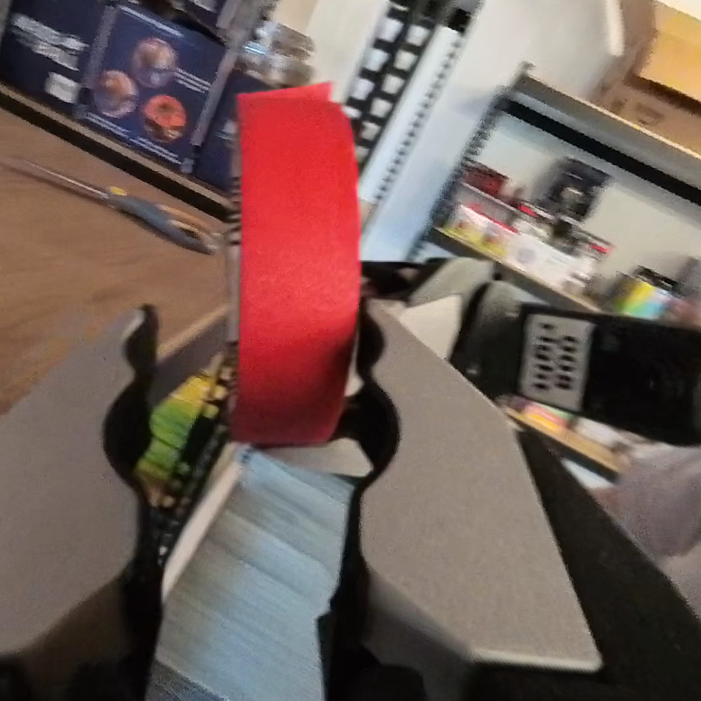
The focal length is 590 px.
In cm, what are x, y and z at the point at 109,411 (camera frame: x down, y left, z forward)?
(1.0, 4.0, 9.2)

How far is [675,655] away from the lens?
0.223 feet

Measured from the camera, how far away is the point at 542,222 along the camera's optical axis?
2.595 metres

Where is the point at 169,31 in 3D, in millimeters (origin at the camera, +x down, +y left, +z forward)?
(-446, 260, 803)

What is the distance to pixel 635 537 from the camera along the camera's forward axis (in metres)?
0.382

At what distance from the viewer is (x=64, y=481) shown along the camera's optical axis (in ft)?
0.257

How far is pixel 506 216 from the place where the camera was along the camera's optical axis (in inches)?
100.09

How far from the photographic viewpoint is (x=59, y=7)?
0.805 meters

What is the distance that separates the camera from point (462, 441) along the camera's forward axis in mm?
94

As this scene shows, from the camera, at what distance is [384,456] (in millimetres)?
97

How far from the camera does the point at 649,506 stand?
382 mm

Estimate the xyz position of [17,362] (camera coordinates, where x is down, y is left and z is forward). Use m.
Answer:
(0.005, 0.149, 0.242)
